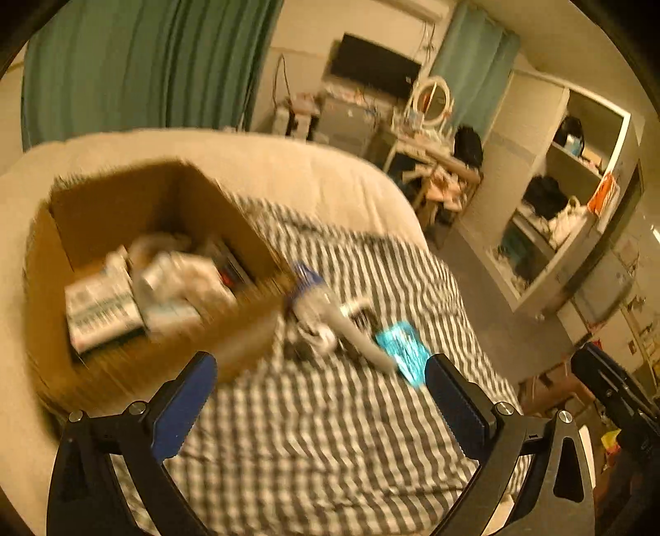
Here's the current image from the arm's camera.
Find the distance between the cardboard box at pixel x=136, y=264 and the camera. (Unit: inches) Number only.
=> 12.0
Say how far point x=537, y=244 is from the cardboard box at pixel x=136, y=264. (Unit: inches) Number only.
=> 98.8
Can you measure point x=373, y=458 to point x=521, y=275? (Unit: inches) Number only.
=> 96.7
